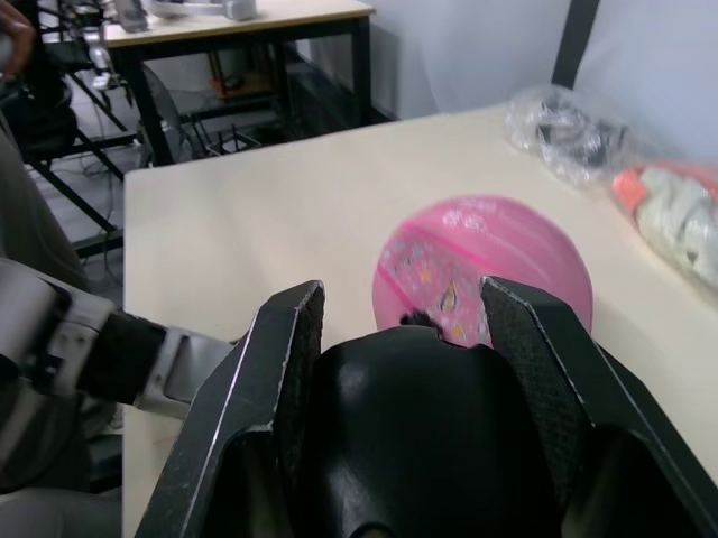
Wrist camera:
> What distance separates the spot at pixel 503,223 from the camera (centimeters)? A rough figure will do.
Roughly 32 cm from the viewpoint.
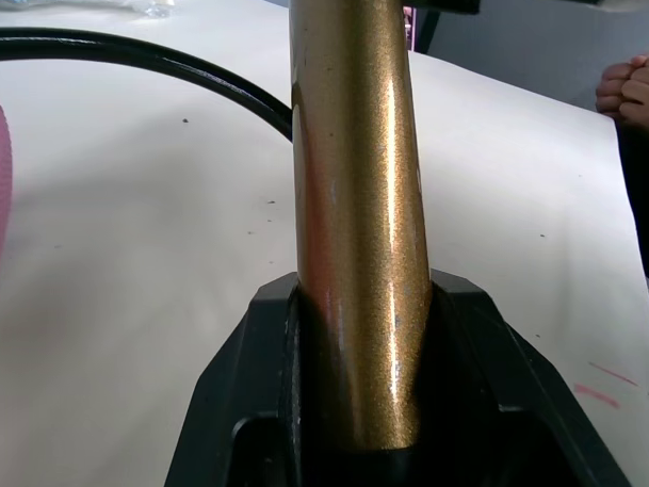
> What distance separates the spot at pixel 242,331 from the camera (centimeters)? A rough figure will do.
Roughly 7 cm from the viewpoint.
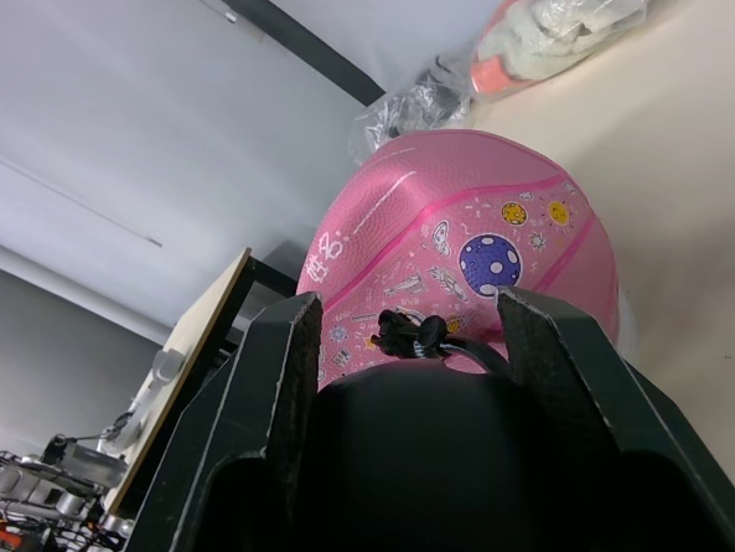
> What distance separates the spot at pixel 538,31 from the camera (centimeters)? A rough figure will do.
Roughly 43 cm from the viewpoint.
